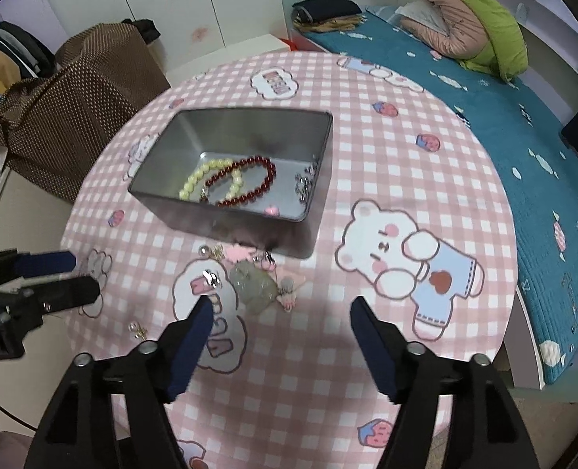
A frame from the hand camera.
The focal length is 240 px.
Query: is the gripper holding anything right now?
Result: no, nothing between the fingers
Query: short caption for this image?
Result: Jewelry and a metal tin on a pink checked table
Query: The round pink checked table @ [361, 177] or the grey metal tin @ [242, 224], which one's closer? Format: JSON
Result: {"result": "grey metal tin"}
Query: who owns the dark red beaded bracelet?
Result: can't tell from the photo
